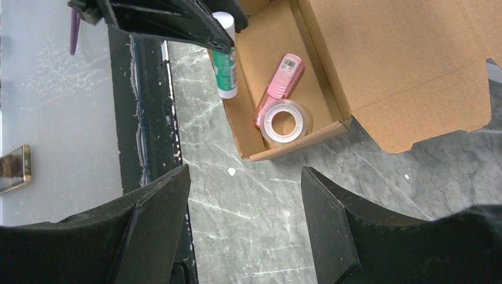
Which direction should the gripper move sideways to give the white tube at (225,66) a wide berth? Answer in JSON. -> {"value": "right"}
Down or up: in the picture, where is the tape roll compared with the brown corrugated paper box at (394,54)? Answer in JSON. -> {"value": "down"}
Looking across the image horizontally, which side of the tape roll are the gripper fingers on? Answer in JSON. -> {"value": "left"}
To narrow the gripper's gap from the brown corrugated paper box at (394,54), is a move to the left or to the right needed? Answer in JSON. -> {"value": "right"}
